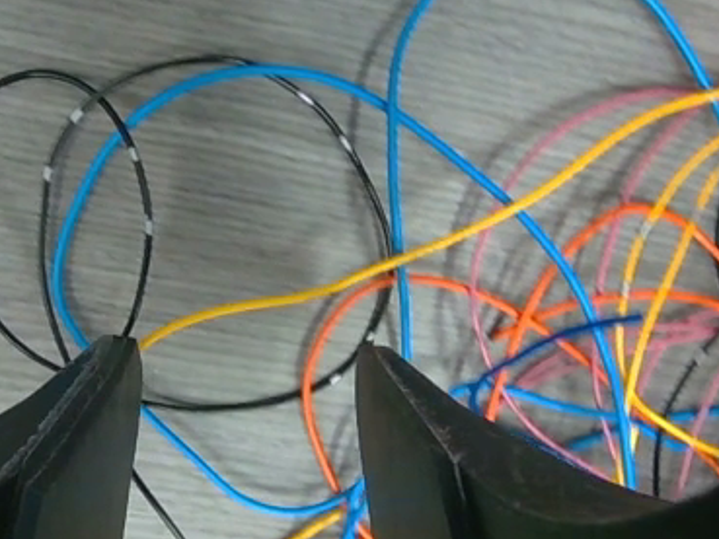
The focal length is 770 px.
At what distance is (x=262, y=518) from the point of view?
18.8 centimetres

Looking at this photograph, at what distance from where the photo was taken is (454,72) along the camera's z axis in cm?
16.1

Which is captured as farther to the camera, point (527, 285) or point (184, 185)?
point (527, 285)

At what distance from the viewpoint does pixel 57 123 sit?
145mm

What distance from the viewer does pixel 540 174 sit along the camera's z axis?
0.569 feet

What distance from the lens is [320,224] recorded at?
165mm

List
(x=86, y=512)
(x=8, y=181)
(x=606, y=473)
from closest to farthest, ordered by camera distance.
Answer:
(x=86, y=512) → (x=8, y=181) → (x=606, y=473)

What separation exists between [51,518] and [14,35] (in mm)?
96

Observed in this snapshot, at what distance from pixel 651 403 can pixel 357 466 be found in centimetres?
7.6

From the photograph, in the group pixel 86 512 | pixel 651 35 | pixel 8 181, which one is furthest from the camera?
pixel 651 35

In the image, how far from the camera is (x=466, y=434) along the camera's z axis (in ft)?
0.323

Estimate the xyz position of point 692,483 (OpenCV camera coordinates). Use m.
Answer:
(0.087, 0.057, 0.213)

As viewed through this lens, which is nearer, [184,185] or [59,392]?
[59,392]

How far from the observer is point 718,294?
0.195m

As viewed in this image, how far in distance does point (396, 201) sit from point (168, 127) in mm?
50

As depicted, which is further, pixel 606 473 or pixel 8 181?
pixel 606 473

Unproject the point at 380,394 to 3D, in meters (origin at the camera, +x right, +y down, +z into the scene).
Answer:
(0.003, 0.020, 0.122)

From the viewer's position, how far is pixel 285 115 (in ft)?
0.510

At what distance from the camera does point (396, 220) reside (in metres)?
0.166

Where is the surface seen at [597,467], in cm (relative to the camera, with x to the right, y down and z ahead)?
(6.0, 5.1, 20.3)

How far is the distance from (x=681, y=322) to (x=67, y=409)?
15.0 cm

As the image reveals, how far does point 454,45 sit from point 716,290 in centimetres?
9.0

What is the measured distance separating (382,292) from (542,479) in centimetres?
9.3
